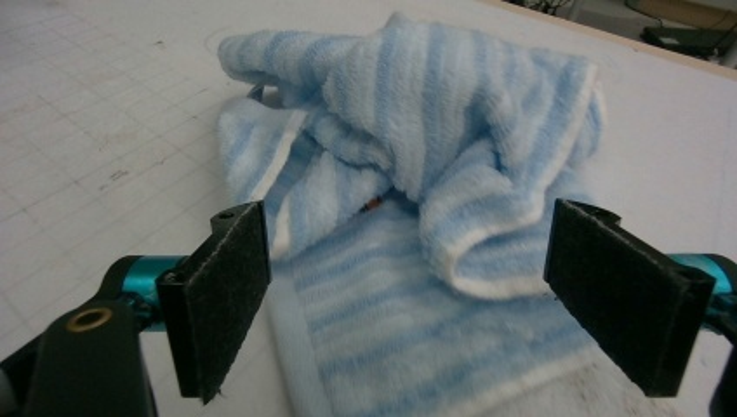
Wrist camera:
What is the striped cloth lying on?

The striped cloth is lying on a white surface with faint grid lines.

Check: point (529, 369) nearer than 8.9 inches to camera?

yep

Depth of the towel located at (418, 174) from the viewer?

about 6.1 inches

In the actual world, point (692, 94) is how far from the towel located at (418, 174)?

about 9.7 inches

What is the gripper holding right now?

Nothing, its jaws are open

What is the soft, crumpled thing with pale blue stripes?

A striped towel

